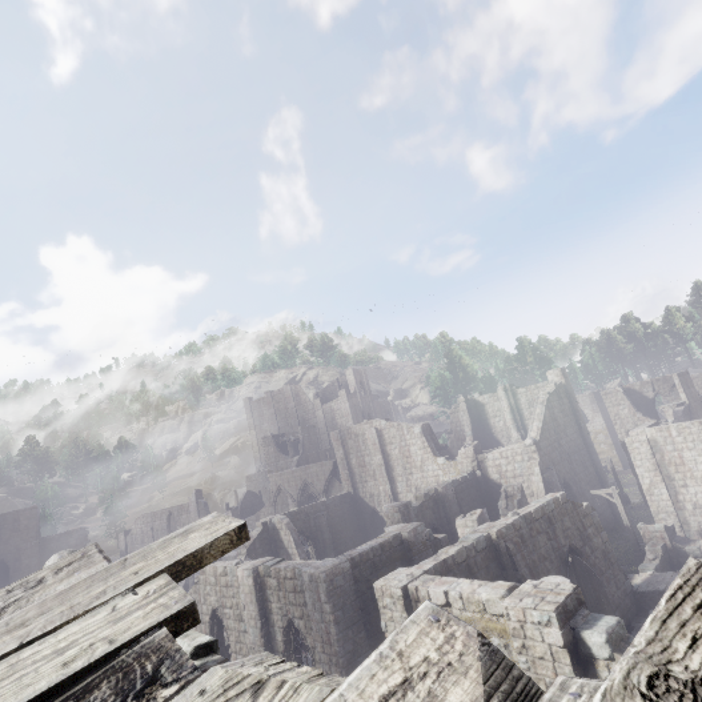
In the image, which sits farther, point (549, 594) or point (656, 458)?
point (656, 458)

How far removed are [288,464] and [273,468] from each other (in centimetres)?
265

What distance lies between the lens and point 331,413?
2764 inches

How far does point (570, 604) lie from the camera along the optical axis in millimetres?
9576

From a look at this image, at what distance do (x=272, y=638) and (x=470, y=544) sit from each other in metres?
9.65

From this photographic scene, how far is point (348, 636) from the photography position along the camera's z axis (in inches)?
600

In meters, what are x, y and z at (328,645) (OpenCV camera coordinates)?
(-0.81, 10.27, 15.21)

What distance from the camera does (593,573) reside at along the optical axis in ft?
57.9

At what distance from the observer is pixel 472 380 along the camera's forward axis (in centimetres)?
7777

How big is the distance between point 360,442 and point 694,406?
30.3 meters

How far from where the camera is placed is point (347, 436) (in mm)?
43342

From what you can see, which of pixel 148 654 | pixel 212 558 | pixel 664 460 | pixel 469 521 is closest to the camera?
pixel 148 654

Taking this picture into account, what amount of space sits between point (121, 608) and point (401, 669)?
186 centimetres

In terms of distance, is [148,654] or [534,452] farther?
[534,452]

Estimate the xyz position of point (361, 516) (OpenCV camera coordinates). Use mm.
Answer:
(974, 16242, 42294)

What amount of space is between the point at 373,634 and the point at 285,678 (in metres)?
17.2

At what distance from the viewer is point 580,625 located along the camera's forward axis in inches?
365

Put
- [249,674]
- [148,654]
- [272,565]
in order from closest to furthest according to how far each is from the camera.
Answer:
1. [249,674]
2. [148,654]
3. [272,565]

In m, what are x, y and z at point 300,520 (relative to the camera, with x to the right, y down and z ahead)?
(-4.48, 14.90, 37.76)

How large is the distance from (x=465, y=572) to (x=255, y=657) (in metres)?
14.7

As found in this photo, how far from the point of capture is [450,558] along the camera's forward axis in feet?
47.6

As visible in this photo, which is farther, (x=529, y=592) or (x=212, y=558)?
(x=529, y=592)

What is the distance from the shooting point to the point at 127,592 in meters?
2.80
